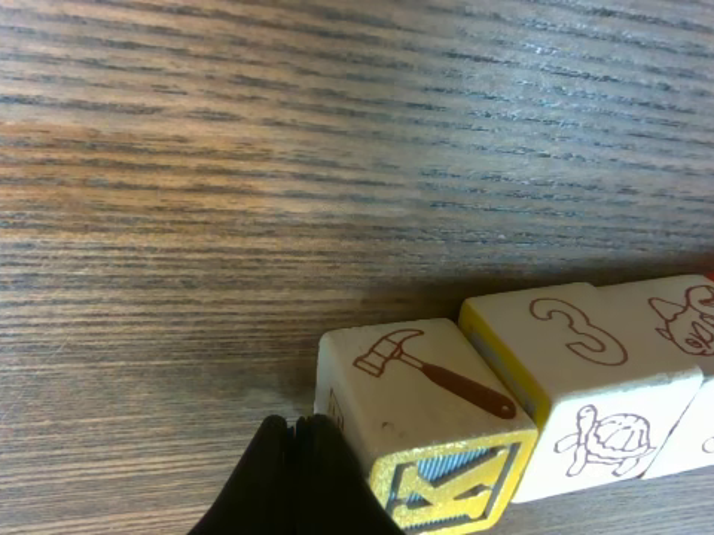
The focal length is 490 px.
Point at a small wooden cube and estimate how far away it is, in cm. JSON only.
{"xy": [604, 388], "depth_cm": 7.8}
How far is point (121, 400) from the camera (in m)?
0.096
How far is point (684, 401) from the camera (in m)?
0.084
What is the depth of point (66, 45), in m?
0.062
